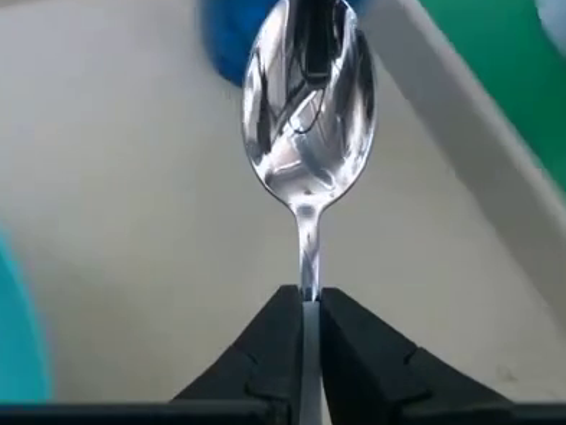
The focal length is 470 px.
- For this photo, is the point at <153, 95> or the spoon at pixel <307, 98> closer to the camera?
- the spoon at pixel <307, 98>
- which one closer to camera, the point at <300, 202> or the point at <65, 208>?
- the point at <300, 202>
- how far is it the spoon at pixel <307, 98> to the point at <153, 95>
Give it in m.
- ~0.107 m
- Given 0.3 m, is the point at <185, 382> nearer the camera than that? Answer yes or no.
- yes
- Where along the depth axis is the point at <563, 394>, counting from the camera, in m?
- ~0.190 m
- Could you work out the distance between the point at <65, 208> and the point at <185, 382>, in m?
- ~0.076 m
